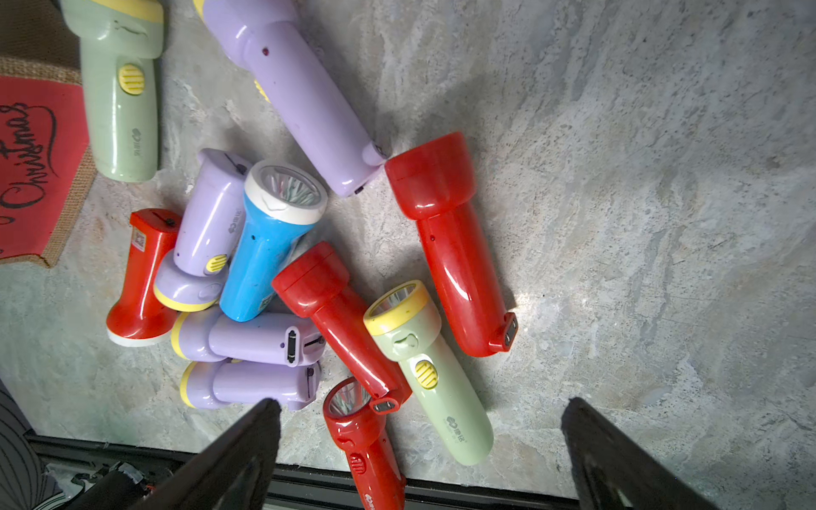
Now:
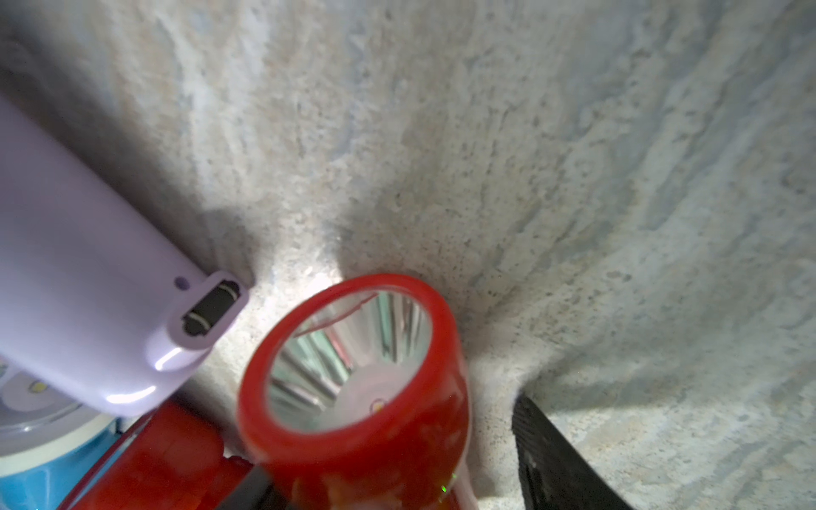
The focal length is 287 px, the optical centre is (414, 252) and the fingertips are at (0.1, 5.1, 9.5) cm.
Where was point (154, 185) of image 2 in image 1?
[359, 104]
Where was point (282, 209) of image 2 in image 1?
[413, 110]
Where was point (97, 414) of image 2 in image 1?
[321, 205]
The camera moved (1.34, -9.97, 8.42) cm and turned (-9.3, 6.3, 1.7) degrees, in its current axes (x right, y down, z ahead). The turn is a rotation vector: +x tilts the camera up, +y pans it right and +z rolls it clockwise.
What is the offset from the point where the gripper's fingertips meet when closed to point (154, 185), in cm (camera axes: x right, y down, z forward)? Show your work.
Same point in image 1: (359, 104)
Lens distortion: small
Corrected for the turn = (359, 104) rotated by (9.3, -6.3, -1.7) degrees = (312, 36)
Parallax in x = 312 − 154 = 158 px
Pixels from centre = 312 − 414 = -102 px
Depth = (focal length × move right − pixels from centre × move ahead) / parallax = (287 × 1.34 − (-102) × 8.42) / 158 = (384.58 − (-858.84)) / 158 = 1243.42 / 158 = 7.9 cm
Right of the camera ≈ -7.2 cm
Down from the camera ≈ -1.7 cm
From the fingertips = (right, down, depth) − fingertips = (-7.2, -1.7, 7.9) − (0.1, 5.1, 9.5) = (-7.3, -6.8, -1.6) cm
Between the fingers? no
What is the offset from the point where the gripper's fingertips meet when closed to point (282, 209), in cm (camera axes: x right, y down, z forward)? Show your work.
Same point in image 1: (413, 110)
Lens distortion: small, but non-square pixels can throw off triangulation
Depth by eye ≈ 7.8 cm
Right of the camera = (x − centre x) × depth / focal length = (282 − 414) × 7.8 / 287 = -3.6 cm
Down from the camera = (y − centre y) × depth / focal length = (209 − 252) × 7.8 / 287 = -1.2 cm
From the fingertips = (right, down, depth) − fingertips = (-3.6, -1.2, 7.8) − (0.1, 5.1, 9.5) = (-3.7, -6.3, -1.7) cm
Between the fingers? no
